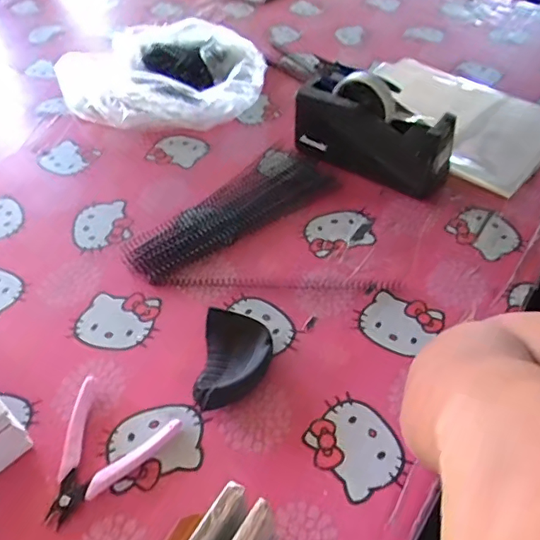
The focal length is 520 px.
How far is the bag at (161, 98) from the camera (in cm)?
82.6
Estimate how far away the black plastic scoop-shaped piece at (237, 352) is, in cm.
49.5
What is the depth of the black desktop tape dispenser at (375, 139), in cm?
68.4
